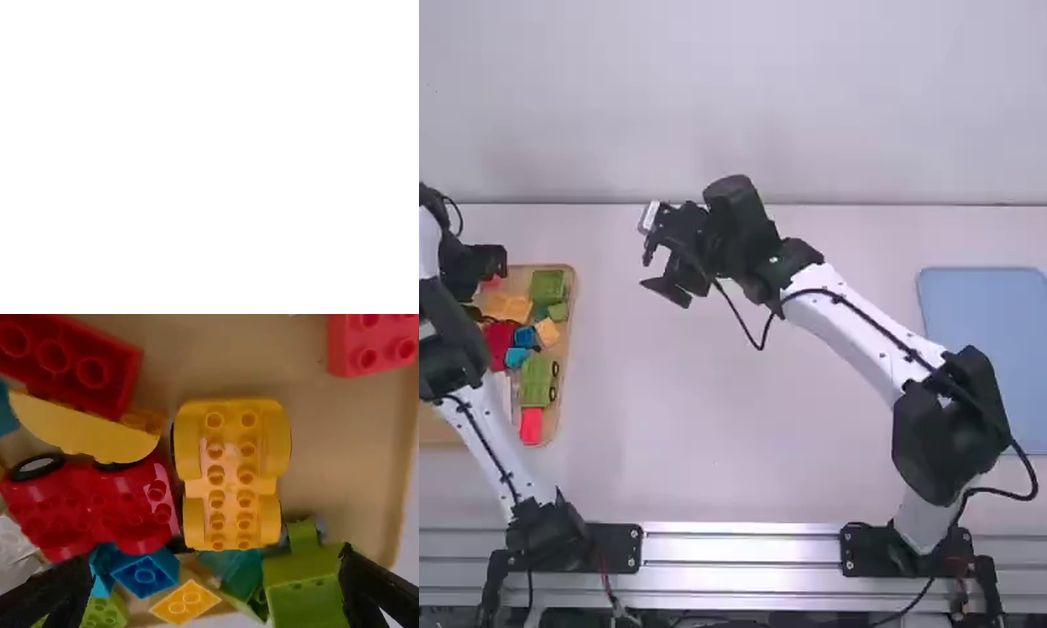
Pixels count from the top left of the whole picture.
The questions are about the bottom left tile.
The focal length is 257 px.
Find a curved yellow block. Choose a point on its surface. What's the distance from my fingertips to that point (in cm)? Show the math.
Where the fingertips would meet: pixel (216, 566), depth: about 9.5 cm
Curved yellow block: pixel (85, 430), depth: about 11.7 cm
Ahead = object depth - fingertip depth = 11.7 - 9.5 = 2.2 cm
Right of the fingertips: about -6.0 cm
Down from the fingertips: about -5.4 cm
Straight-line distance = sqrt(ahead^2 + right^2 + down^2) = sqrt(2.2^2 + (-6.0)^2 + (-5.4)^2) = 8.4 cm
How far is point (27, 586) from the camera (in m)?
0.067
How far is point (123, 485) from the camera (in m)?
0.137
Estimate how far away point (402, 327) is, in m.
0.112
